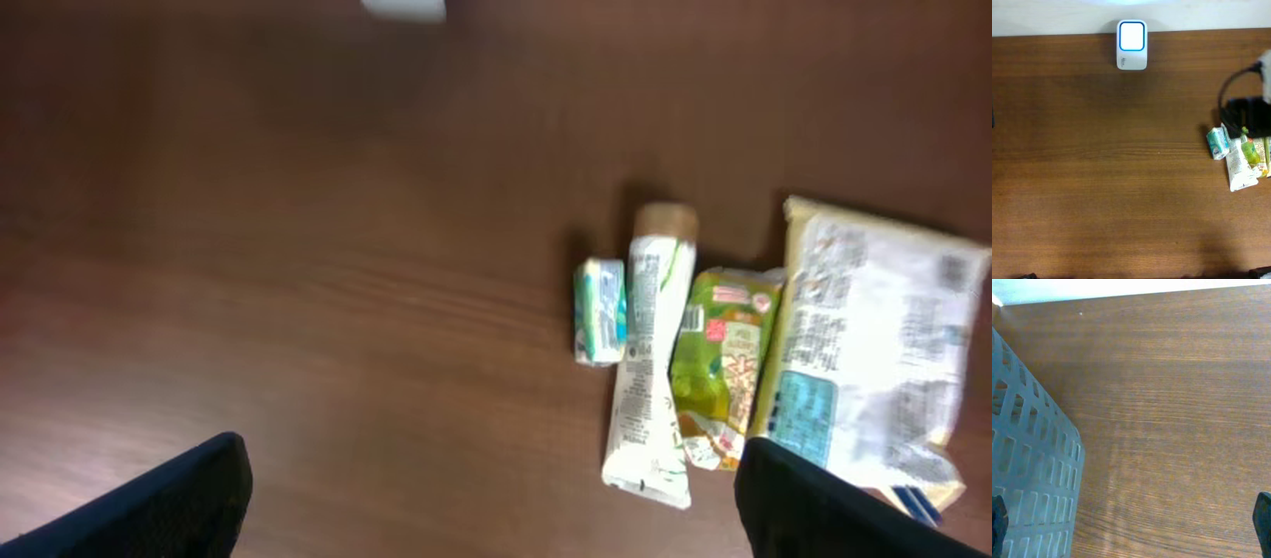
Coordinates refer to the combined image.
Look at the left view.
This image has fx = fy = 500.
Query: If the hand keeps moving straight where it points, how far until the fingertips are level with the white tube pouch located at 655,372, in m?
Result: 0.223 m
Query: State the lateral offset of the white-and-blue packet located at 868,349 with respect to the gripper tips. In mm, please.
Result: Right by 250 mm
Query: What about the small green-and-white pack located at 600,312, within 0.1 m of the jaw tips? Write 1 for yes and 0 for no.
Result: 0
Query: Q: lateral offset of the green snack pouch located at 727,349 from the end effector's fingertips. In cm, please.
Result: Right by 16.3 cm
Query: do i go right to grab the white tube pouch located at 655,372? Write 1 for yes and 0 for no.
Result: 1
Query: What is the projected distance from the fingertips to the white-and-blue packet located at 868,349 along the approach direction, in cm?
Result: 21.2 cm
